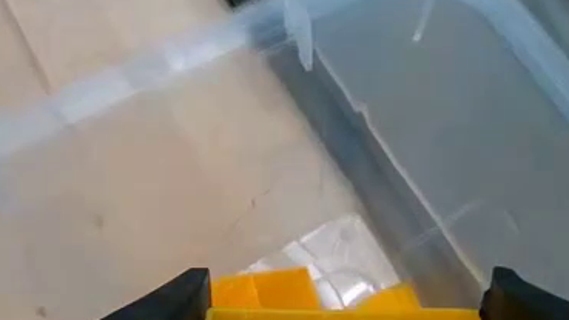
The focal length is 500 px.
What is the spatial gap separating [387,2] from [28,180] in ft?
0.73

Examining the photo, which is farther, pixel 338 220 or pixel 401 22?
pixel 338 220

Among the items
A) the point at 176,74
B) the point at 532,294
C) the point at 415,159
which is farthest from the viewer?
the point at 176,74

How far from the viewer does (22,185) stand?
0.906 feet

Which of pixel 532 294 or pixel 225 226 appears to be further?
pixel 225 226

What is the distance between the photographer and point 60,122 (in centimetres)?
29.1

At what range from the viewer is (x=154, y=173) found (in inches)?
10.93

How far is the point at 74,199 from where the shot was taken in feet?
0.90

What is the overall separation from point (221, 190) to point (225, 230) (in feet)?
0.07

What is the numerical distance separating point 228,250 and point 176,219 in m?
0.03

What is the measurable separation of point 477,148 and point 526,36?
0.14 m

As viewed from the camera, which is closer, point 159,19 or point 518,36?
point 518,36

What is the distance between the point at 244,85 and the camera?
29.9 centimetres

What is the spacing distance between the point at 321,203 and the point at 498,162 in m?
0.10

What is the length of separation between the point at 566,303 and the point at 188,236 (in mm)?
206

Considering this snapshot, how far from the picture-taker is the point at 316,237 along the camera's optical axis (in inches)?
10.21

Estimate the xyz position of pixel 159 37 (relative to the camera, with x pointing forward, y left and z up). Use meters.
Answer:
(0.313, 0.075, 0.073)

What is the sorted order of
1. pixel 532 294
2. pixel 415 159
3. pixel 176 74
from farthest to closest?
pixel 176 74 > pixel 415 159 > pixel 532 294

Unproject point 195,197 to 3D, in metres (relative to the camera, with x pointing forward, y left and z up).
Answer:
(0.271, 0.048, -0.021)

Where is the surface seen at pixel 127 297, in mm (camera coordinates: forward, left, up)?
(251, 79, -70)

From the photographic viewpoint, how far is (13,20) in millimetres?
320

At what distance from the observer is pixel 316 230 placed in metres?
0.26

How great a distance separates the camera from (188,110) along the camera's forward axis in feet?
0.96
